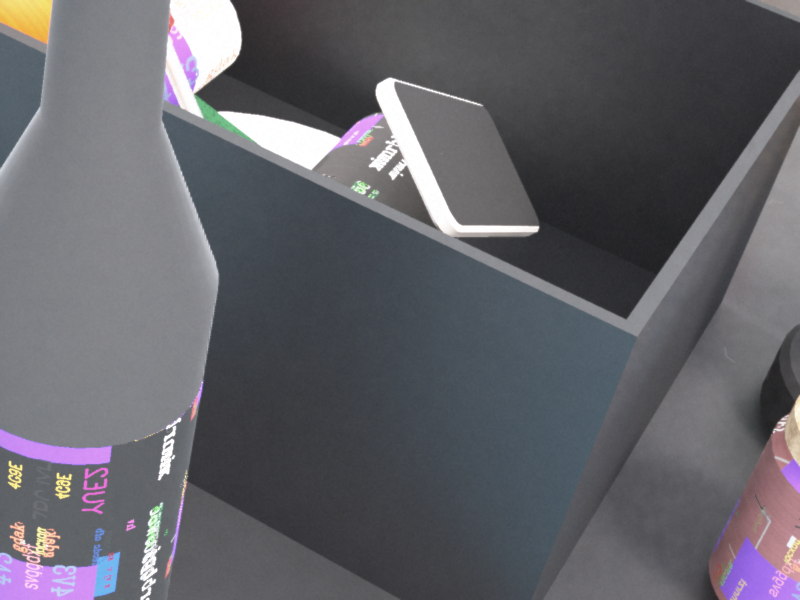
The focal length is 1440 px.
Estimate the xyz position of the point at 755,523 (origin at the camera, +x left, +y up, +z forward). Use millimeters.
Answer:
(-145, -91, 588)

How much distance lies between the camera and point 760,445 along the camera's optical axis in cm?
71.0

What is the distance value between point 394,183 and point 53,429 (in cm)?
27.2

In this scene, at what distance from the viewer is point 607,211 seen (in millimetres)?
798

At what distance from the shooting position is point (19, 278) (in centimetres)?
38.2

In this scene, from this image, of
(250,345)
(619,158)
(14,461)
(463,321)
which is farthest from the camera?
(619,158)

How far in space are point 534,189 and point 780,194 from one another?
0.190 meters

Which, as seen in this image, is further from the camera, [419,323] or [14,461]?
[419,323]

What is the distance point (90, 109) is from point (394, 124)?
0.235 m

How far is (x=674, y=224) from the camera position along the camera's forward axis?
0.783m

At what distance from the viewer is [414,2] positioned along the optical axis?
0.791 meters

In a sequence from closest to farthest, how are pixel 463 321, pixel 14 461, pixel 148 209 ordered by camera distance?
1. pixel 148 209
2. pixel 14 461
3. pixel 463 321

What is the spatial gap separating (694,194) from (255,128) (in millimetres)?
245

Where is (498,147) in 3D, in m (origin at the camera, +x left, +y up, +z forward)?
(-0.048, 0.075, 0.707)

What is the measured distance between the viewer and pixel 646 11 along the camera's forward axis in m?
0.732

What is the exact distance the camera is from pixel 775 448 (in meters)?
0.579

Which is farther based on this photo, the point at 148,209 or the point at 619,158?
the point at 619,158

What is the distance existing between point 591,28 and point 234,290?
29.6 cm

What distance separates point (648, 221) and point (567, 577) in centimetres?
24.7

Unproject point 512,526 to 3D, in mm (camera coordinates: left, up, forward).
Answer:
(-42, -85, 537)

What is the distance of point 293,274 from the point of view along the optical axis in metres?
0.527

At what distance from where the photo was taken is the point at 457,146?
63.8 cm
